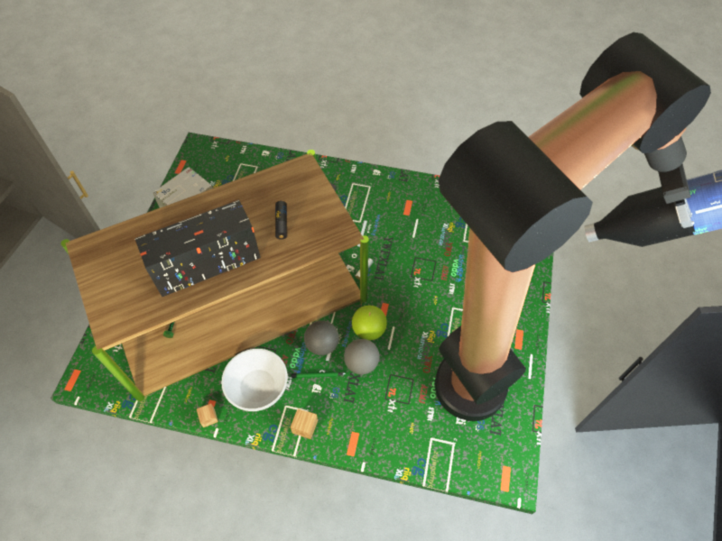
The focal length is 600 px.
> Where along the depth axis is point [577, 210], counting from the camera? Answer in a sentence.
The camera is 55.3 cm from point [577, 210].
> Distance of the box at pixel [199, 248] relative to the pen at pixel [316, 374]? Tell me briefly.
Close to 35.3 cm.
> Less than 200 cm between the lens and the pen at pixel [316, 374]?
yes
> Which object has the greater depth, the box at pixel [199, 248] or point [308, 510]? Tell me briefly.
Looks like point [308, 510].
> What's the camera's distance to the bottle at pixel [659, 217]? Tell me briefly.
93.4 cm or so.
